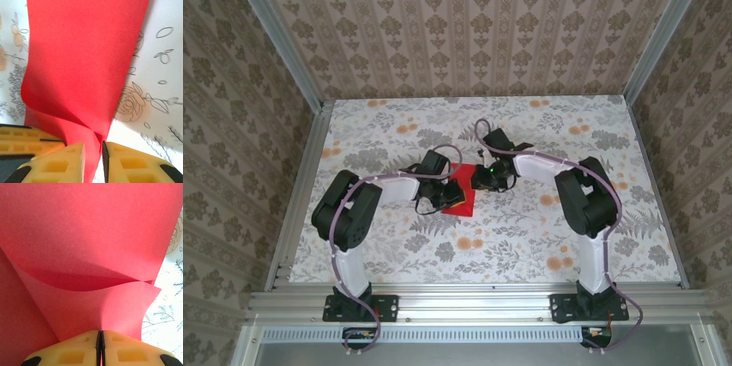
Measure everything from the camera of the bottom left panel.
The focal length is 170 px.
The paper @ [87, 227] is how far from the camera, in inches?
around 2.7 in
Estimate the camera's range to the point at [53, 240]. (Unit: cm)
around 6.2 cm
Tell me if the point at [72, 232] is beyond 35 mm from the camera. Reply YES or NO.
YES
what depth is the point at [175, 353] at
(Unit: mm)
around 176 mm
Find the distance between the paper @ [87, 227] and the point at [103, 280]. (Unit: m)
around 0.027 m
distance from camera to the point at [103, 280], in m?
around 0.082 m
